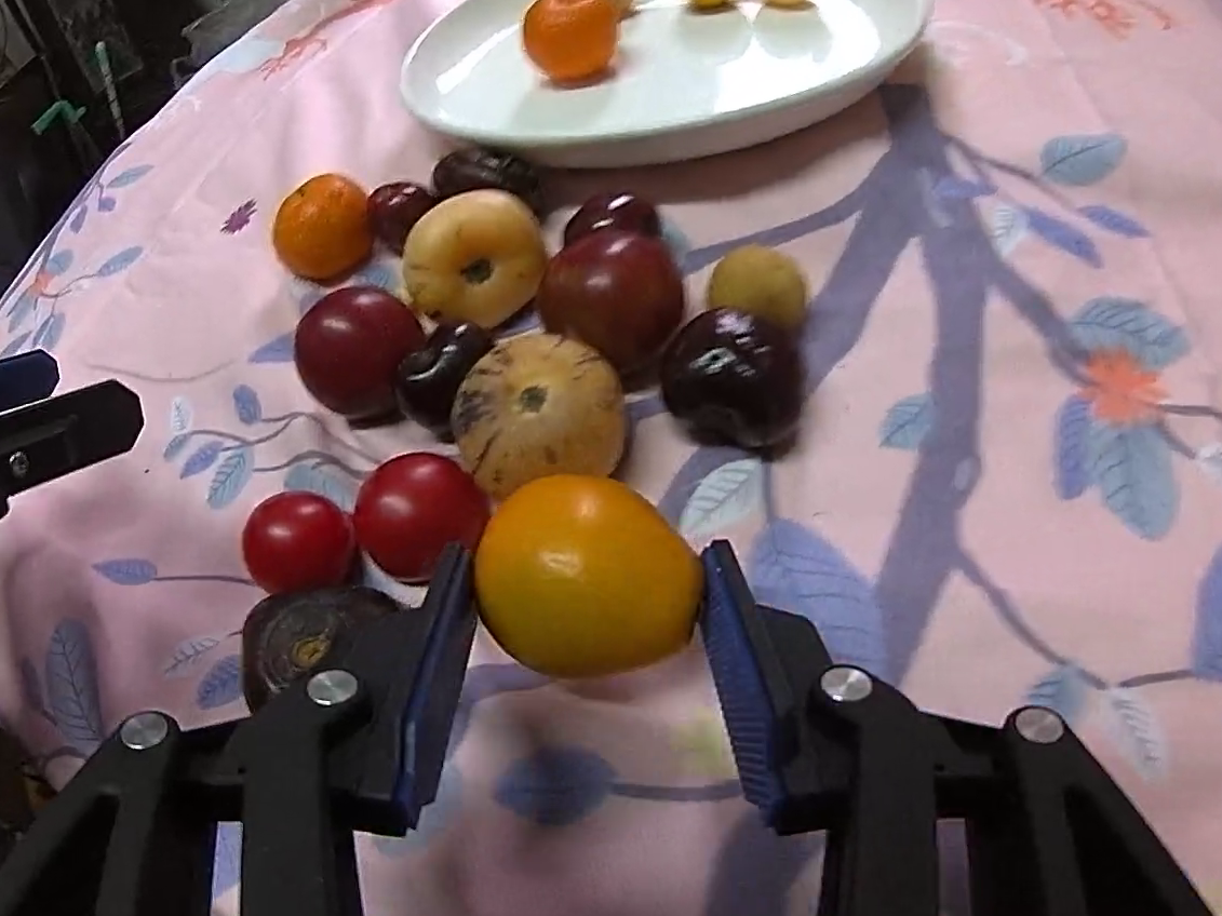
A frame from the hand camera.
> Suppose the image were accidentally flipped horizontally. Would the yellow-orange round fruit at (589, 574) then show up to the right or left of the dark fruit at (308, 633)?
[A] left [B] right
[A]
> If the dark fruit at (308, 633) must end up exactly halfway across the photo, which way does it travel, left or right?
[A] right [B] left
[A]
